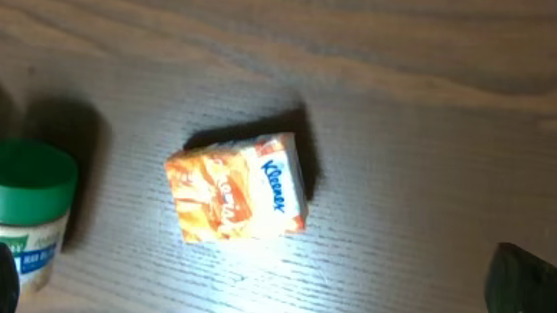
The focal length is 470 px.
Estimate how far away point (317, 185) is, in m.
0.27
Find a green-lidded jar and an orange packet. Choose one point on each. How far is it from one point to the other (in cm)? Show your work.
Green-lidded jar: pixel (15, 184), depth ≈ 25.6 cm
Orange packet: pixel (236, 180), depth ≈ 25.2 cm
Difference in the image plane ≈ 12.2 cm
Depth difference = 25.6 - 25.2 = 0.4 cm
Straight-line distance = sqrt(difference in the image plane^2 + depth difference^2) = sqrt(12.2^2 + 0.4^2) = 12.2 cm
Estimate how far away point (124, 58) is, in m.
0.29
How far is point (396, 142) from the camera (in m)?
0.26
